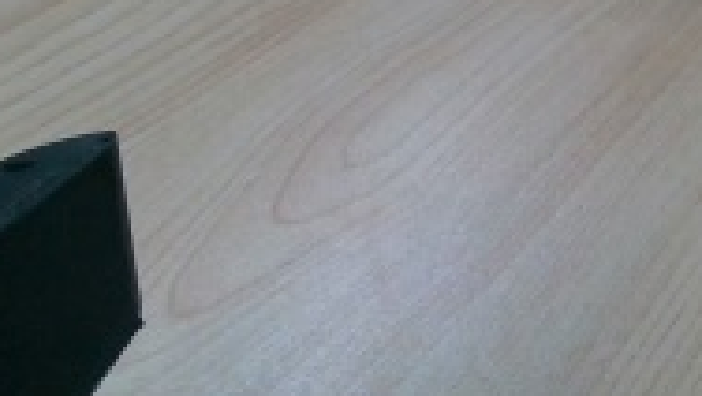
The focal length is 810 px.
Give me the range from the camera to the spot at (685,5).
22.2 cm
Let me check the distance from the spot at (237,5) to the spot at (39,323).
17.1 cm
Relative to the camera, is the spot at (285,319) nearer than the spot at (237,5)? Reply YES or NO.
YES
